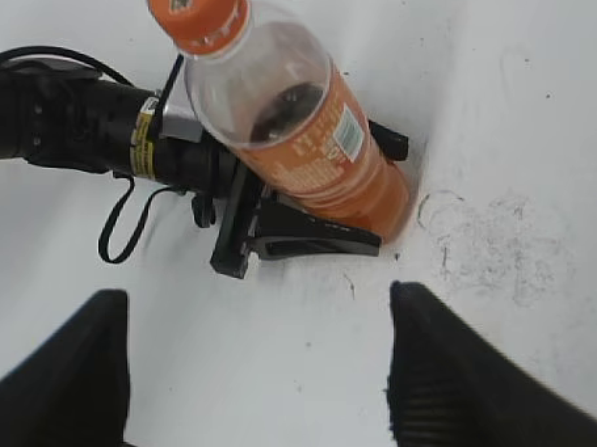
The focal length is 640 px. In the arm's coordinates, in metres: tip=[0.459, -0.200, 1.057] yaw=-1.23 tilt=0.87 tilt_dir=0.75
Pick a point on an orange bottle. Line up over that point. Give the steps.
Orange bottle: pixel (269, 95)
Spot straight below the gripper: (468, 401)
Error right in the picture ≈ -0.034 m
Error up in the picture ≈ 0.104 m
Picture right, in the arm's axes = (cos(yaw), sin(yaw)) = (cos(-1.23), sin(-1.23)) = (0.334, -0.942)
Picture up, in the arm's axes = (-sin(yaw), cos(yaw)) = (0.942, 0.334)
Move = error right · picture right + error up · picture up = -0.034 · (0.334, -0.942) + 0.104 · (0.942, 0.334) = (0.087, 0.067) m
Target = tip + move = (0.459, -0.200) + (0.087, 0.067) = (0.546, -0.133) m
Distance to move = √(0.087² + 0.067²) = 0.110 m
Already lined up (within 0.02 m)? 0.110 ≥ 0.02, so no
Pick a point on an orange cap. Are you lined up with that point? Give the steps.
Orange cap: pixel (197, 0)
Spot straight below the gripper: (468, 401)
Error right in the picture ≈ -0.036 m
Error up in the picture ≈ 0.114 m
Picture right, in the arm's axes = (cos(yaw), sin(yaw)) = (cos(-1.23), sin(-1.23)) = (0.334, -0.942)
Picture up, in the arm's axes = (-sin(yaw), cos(yaw)) = (0.942, 0.334)
Move = error right · picture right + error up · picture up = -0.036 · (0.334, -0.942) + 0.114 · (0.942, 0.334) = (0.095, 0.072) m
Target = tip + move = (0.459, -0.200) + (0.095, 0.072) = (0.554, -0.128) m
Distance to move = √(0.095² + 0.072²) = 0.119 m
Lined up (within 0.02 m)? 0.119 ≥ 0.02, so no
